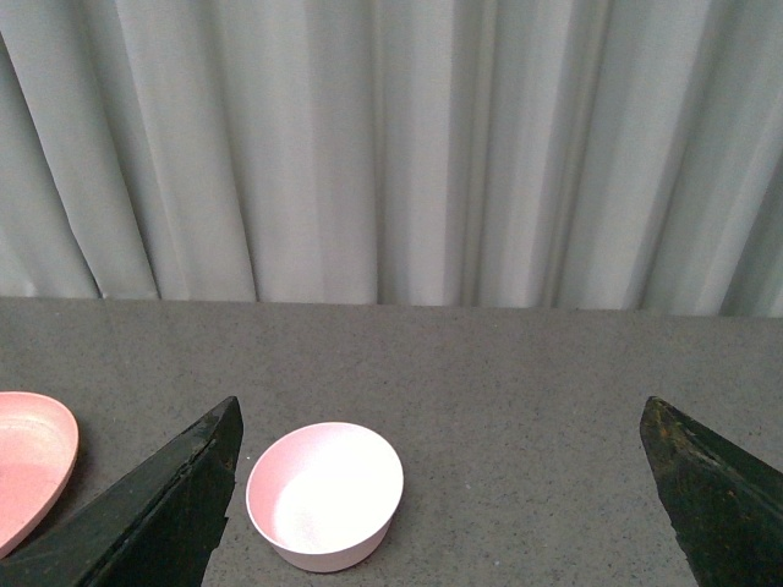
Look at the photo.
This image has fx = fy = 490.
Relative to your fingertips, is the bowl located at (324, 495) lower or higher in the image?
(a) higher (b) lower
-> (b)
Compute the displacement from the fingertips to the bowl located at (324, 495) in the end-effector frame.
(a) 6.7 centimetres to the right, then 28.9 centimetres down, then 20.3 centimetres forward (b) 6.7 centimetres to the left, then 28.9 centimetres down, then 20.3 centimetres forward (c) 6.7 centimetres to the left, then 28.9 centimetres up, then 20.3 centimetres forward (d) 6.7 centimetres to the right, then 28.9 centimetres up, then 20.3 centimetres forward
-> (b)
